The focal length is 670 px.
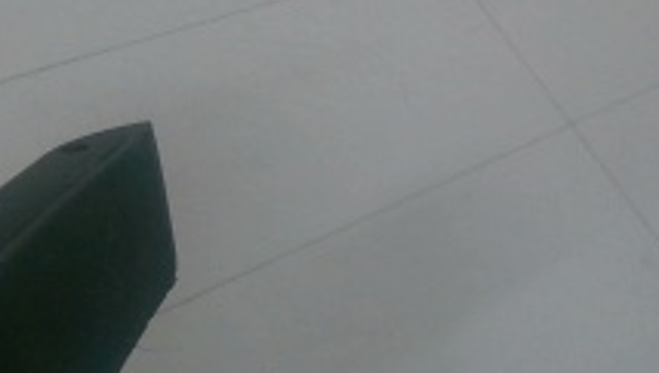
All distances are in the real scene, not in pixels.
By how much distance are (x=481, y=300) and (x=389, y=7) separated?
12.1 cm

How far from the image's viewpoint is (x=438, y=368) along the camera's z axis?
0.192 m

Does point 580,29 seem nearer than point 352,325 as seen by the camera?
No

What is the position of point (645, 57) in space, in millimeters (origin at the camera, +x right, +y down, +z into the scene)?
(128, -53, 257)

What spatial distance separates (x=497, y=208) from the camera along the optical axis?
22.0 centimetres

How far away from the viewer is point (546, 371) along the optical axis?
0.193 metres

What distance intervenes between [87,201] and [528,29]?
22.0 cm

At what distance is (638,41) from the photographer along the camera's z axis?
0.261 m

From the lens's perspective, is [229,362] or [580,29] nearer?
[229,362]

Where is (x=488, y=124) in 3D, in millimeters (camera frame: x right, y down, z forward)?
(57, -22, 236)

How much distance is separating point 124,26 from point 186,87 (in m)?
0.033

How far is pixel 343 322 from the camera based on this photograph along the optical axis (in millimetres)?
198

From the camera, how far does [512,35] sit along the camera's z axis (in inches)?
10.13

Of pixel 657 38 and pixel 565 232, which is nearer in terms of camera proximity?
pixel 565 232

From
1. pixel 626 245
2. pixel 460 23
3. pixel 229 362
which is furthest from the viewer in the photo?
pixel 460 23

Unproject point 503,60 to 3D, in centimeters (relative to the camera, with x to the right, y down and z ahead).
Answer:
(6.7, -4.9, 25.1)

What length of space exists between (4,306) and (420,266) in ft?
0.506

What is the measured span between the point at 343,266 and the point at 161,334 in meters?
0.054

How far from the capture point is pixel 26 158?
21.7 cm

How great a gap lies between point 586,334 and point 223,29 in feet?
0.534

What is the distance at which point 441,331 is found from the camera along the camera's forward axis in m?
0.198

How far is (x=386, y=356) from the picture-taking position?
193 mm

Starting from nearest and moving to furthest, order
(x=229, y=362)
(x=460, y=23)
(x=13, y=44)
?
(x=229, y=362), (x=13, y=44), (x=460, y=23)
